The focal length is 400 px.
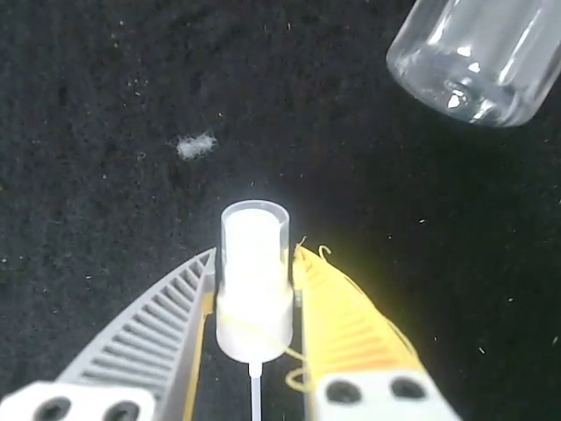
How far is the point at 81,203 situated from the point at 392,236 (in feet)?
0.36

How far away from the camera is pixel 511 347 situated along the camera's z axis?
0.15m

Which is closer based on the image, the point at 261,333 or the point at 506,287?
the point at 261,333

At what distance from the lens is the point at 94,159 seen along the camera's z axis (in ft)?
0.45

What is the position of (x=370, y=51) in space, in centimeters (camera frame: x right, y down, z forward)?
(3.5, -5.2, 13.6)

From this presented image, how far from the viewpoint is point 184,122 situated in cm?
13.7

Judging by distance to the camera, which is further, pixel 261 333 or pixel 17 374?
pixel 17 374

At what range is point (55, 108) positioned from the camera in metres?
0.14

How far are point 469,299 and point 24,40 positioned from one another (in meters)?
0.18

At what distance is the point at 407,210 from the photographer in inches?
5.60

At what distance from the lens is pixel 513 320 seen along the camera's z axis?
0.15 meters

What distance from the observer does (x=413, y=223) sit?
0.468 feet

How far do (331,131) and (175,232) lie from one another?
65mm

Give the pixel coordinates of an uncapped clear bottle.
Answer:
[481,53]

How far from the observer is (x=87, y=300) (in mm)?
142

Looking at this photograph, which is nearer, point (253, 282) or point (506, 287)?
point (253, 282)

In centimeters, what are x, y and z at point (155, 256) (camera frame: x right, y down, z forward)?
(-4.0, 1.8, 14.1)

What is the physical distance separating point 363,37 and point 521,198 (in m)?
0.08
